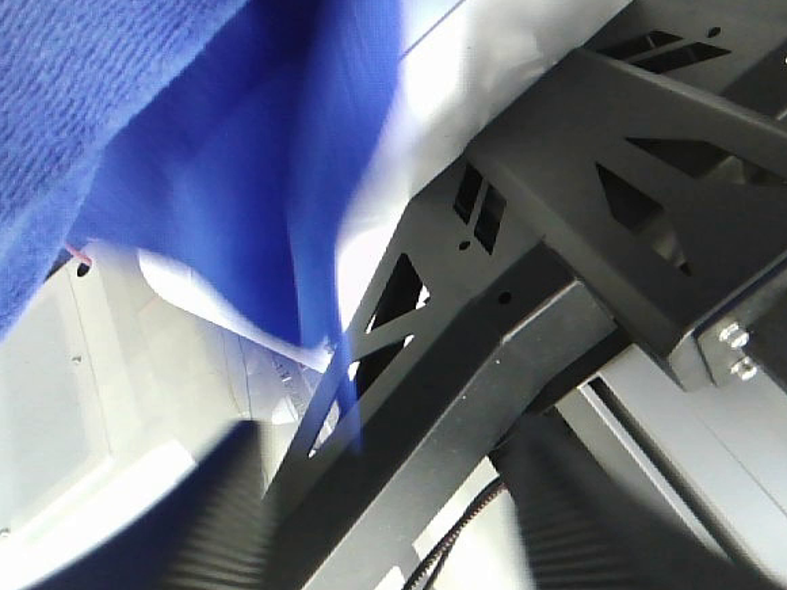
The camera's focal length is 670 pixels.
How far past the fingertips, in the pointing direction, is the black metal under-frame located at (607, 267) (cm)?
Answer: 14.1
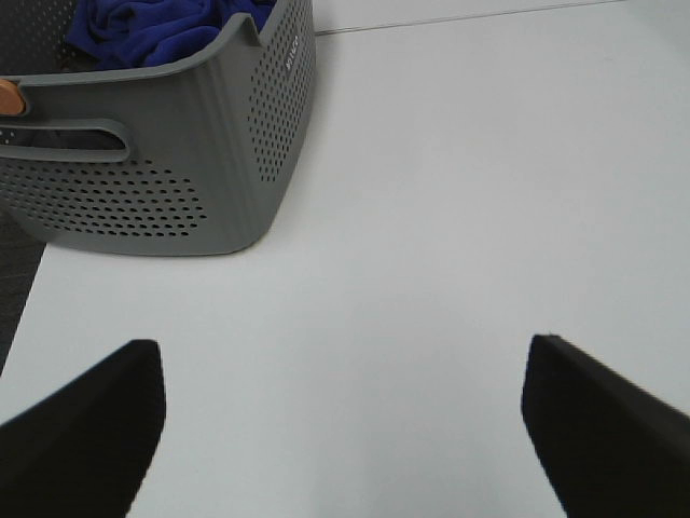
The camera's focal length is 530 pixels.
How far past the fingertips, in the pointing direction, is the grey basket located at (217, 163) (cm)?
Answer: 27.5
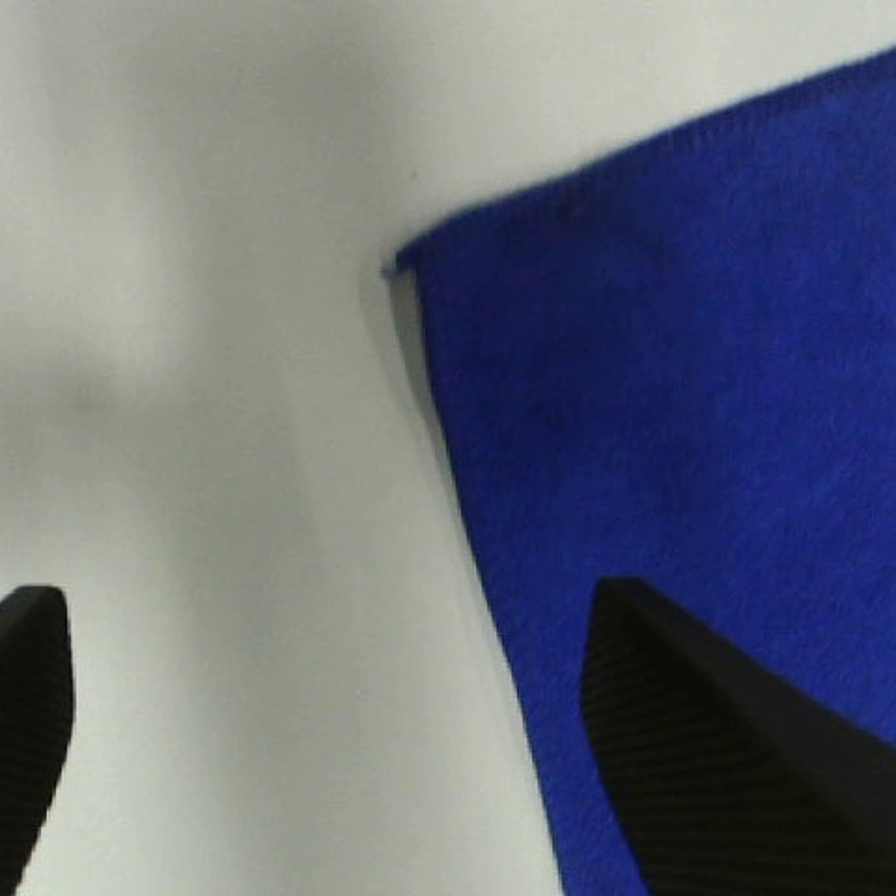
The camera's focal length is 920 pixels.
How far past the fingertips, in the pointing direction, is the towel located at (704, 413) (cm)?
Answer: 7.8
